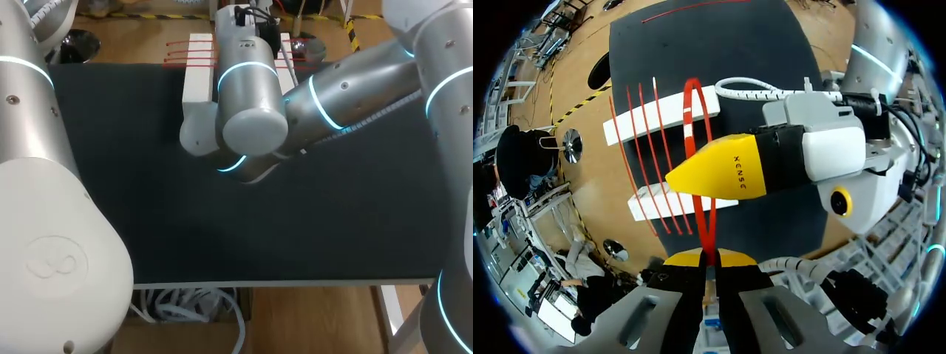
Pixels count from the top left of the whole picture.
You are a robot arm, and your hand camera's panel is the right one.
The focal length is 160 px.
Comparing the spot at pixel 632,114 with the spot at pixel 621,200, the nearer to the camera is the spot at pixel 632,114.
Looking through the camera, the spot at pixel 638,284 is about 1.734m away.
The camera's distance to the spot at pixel 775,250 comes out to 0.573m.
The depth of the spot at pixel 797,247 exceeds that of the spot at pixel 713,56 by 0.233m.
Measured in 3D, the distance from the spot at pixel 621,200 to the spot at pixel 638,284 is 1.422m.
The spot at pixel 689,63 sits 0.349m from the camera.
